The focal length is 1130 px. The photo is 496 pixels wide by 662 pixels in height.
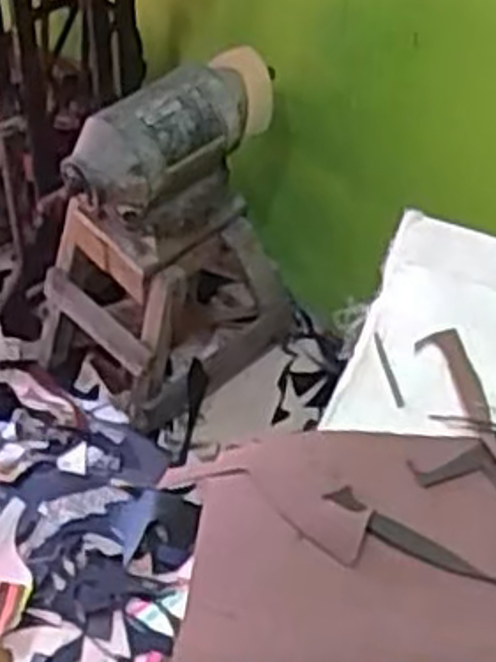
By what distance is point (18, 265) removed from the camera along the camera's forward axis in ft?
6.148

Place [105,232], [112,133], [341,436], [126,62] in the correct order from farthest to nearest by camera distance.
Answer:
[126,62] → [105,232] → [112,133] → [341,436]

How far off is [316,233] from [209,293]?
0.219 meters

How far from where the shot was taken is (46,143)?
1723 millimetres

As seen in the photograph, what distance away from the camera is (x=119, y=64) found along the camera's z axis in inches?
66.27

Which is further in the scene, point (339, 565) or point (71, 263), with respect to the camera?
point (71, 263)

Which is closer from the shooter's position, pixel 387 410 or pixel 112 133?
pixel 387 410

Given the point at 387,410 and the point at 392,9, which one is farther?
the point at 392,9

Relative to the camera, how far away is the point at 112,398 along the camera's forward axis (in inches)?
67.59

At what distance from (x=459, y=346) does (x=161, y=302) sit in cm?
75.9

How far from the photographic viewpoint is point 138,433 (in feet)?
5.425

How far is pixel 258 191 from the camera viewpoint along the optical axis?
1780mm

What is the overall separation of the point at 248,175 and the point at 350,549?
116.0 centimetres

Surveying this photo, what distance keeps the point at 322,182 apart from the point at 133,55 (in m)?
0.343

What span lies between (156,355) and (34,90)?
0.433m

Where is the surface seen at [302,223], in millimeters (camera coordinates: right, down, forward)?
(85, -169, 1764)

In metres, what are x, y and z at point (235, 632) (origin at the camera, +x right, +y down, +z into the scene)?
(-0.007, 0.167, 0.639)

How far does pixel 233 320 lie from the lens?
71.15 inches

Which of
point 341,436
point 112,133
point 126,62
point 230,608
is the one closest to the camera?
point 230,608

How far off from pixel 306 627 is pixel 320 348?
1.168 meters

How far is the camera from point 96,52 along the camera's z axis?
1.644 metres

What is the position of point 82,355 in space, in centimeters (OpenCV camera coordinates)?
(-25.6, 3.7, 174.2)

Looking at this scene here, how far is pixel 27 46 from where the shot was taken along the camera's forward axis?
154.7 cm
